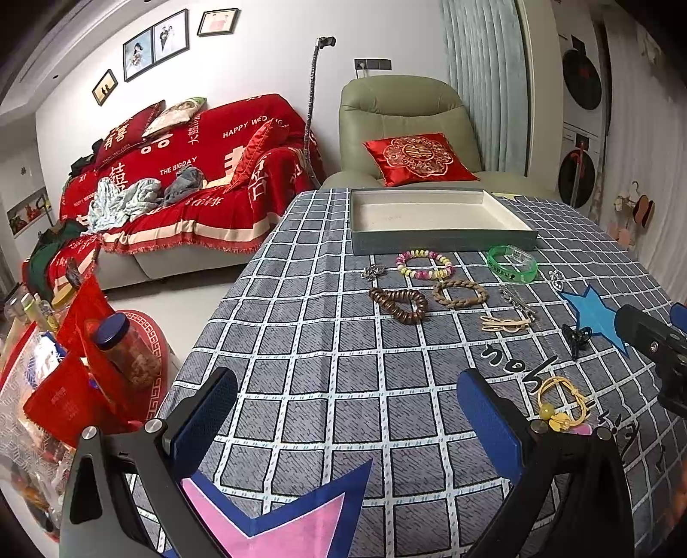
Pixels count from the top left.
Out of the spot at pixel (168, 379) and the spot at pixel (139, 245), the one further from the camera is the spot at pixel (139, 245).
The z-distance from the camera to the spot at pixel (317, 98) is 144.3 centimeters.
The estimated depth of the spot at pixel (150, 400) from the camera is 39.3 centimeters.
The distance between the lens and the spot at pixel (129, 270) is 112.2 centimeters.
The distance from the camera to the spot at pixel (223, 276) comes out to 138.4 centimeters.
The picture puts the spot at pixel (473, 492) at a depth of 11.9 centimeters.
